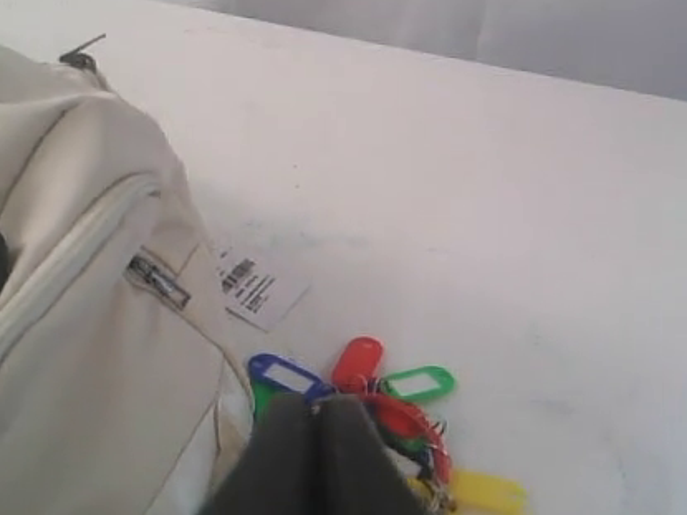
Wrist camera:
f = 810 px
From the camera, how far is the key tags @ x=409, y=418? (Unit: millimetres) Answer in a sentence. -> In camera coordinates, the key tags @ x=409, y=418 has a depth of 447 mm.
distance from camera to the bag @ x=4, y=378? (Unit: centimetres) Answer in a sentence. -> From where the picture was taken, the bag @ x=4, y=378 is about 25.2 cm away.
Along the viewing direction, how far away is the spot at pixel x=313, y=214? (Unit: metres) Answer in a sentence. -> From the viewpoint of this photo, the spot at pixel x=313, y=214 is 0.571 m away.
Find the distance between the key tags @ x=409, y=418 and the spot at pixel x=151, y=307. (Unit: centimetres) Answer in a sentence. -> In the real scene, the key tags @ x=409, y=418 and the spot at pixel x=151, y=307 are separated by 15.2 cm, point to point.
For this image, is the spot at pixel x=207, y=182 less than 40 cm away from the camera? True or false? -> false
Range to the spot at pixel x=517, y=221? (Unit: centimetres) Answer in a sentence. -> In this image, the depth of the spot at pixel x=517, y=221 is roughly 58.4 cm.
